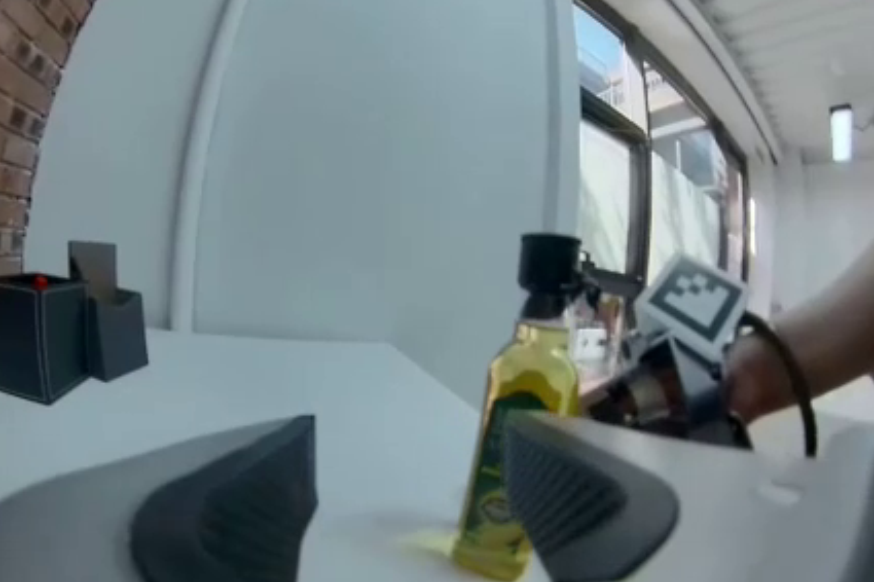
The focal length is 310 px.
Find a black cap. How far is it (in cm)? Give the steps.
Position in the image: (552, 260)
Endpoints: (549, 235), (549, 293)
Size in the image = 293 - 235 = 58 px
Actual size ≈ 3.1 cm
Distance = focal length * actual size / size in the image = 310 * 3.1 / 58 = 16.6 cm
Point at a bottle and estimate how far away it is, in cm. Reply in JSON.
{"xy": [533, 373], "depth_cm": 14.5}
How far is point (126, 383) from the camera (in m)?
0.28
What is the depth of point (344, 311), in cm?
64.2
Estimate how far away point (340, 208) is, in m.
0.63
